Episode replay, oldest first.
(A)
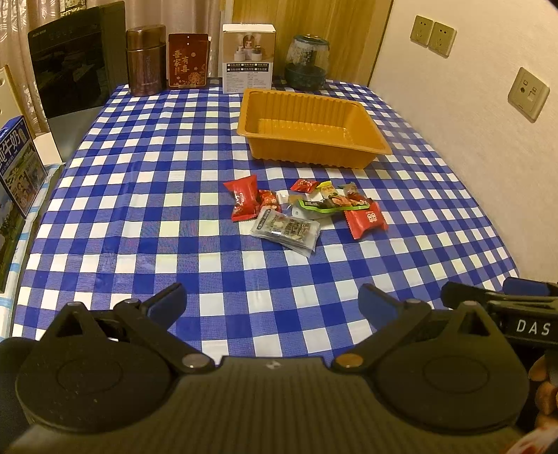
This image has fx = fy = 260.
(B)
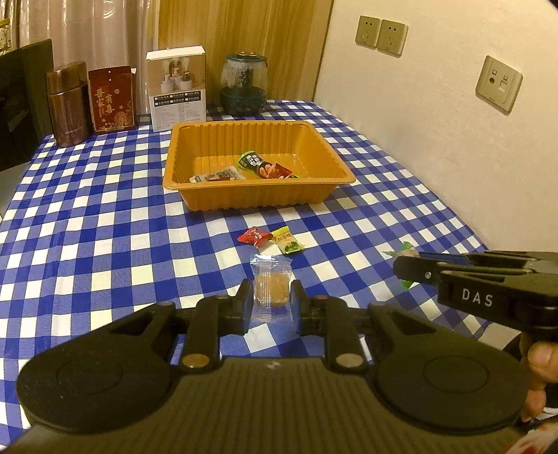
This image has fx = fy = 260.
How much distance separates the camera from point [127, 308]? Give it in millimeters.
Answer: ~244 mm
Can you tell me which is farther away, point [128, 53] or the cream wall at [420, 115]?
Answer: point [128, 53]
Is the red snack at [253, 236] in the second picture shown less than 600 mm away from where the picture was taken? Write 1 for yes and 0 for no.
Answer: 1
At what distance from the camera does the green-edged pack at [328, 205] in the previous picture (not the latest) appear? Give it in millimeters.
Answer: ~355 mm
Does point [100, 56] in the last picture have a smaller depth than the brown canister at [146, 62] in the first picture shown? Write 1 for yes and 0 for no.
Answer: 0
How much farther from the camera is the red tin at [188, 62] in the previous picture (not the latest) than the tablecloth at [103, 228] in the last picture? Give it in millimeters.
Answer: 244 mm
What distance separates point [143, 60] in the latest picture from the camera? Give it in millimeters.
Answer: ~1075 mm
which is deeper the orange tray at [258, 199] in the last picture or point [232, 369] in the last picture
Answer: the orange tray at [258, 199] in the last picture
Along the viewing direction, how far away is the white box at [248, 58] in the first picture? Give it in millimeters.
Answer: ~565 mm
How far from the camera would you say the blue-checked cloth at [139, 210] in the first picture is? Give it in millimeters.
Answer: ~345 mm
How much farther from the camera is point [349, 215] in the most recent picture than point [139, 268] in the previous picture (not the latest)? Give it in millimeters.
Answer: 124 mm
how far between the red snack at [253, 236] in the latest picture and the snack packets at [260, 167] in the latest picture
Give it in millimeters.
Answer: ~154 mm
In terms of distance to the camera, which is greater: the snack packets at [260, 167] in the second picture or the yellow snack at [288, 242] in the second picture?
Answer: the snack packets
